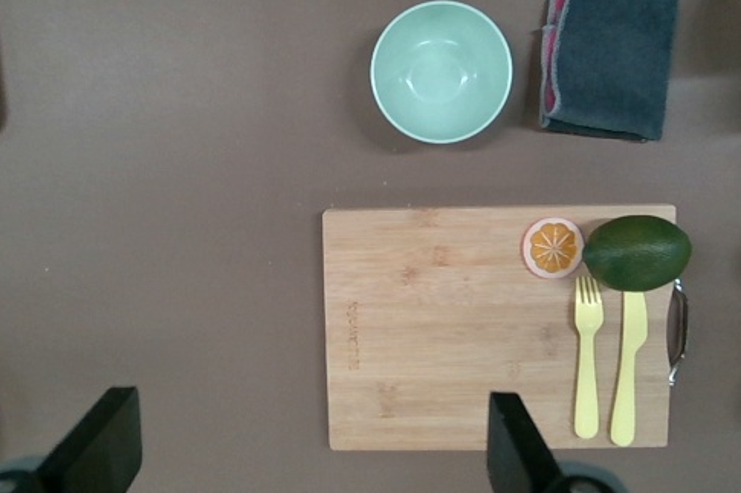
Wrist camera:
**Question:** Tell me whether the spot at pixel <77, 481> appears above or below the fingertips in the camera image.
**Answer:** below

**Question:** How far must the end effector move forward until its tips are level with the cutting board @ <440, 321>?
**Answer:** 15.3 inches

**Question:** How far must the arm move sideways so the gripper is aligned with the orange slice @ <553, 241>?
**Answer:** 7.7 inches right

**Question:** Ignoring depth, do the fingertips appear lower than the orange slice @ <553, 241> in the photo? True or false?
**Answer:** true

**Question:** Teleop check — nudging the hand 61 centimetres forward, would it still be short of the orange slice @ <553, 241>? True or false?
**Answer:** false

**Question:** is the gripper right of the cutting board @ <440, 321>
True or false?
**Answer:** false

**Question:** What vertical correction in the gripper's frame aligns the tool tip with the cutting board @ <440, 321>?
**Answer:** 4.3 inches down

